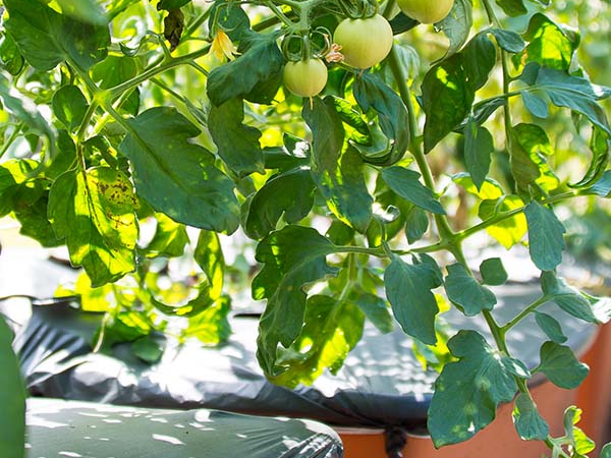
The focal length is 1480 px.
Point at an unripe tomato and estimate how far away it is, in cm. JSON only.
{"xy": [364, 41], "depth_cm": 100.6}
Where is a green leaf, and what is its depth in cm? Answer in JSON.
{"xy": [286, 286], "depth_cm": 111.8}
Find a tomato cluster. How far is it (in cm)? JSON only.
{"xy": [371, 26], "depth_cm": 100.8}
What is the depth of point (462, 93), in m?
1.122
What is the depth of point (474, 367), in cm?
109.9
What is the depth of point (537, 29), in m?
1.185
